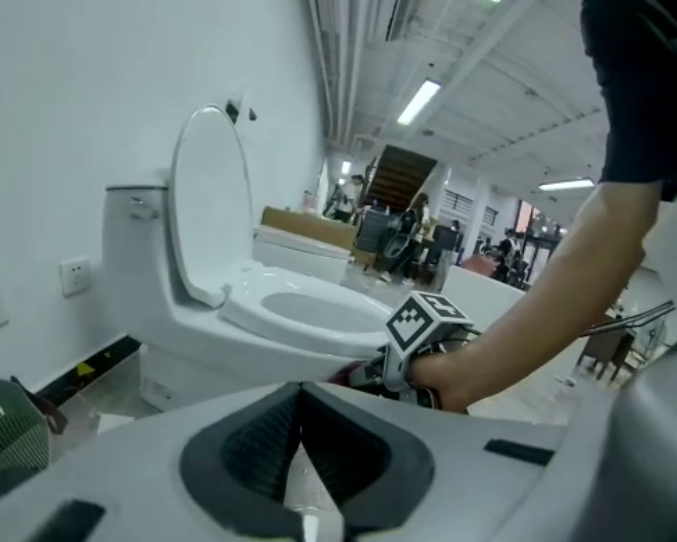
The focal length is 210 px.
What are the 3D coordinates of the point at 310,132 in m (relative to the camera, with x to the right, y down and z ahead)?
(-0.332, -2.003, 2.720)

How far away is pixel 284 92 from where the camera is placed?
4.569 ft

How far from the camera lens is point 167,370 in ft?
1.303

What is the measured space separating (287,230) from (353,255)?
280.8 centimetres

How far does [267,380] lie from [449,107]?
3970 mm

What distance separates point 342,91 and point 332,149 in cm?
221.8

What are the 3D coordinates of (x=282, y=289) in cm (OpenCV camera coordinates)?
(-15.7, 5.3, 57.7)

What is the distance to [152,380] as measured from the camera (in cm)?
40.5

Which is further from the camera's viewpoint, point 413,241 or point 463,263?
point 413,241

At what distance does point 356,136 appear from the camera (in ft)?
13.165

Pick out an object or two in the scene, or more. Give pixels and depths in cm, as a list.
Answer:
- toilet [256,316]: 32.8 cm

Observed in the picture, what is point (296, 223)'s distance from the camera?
5.830 feet

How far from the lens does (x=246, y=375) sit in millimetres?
335

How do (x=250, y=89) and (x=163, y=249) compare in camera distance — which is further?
(x=250, y=89)

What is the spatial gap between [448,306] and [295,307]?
44.1 cm

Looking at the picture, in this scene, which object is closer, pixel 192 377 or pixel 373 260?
pixel 192 377

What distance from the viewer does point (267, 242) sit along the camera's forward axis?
1194 mm

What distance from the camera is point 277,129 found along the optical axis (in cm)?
152.2
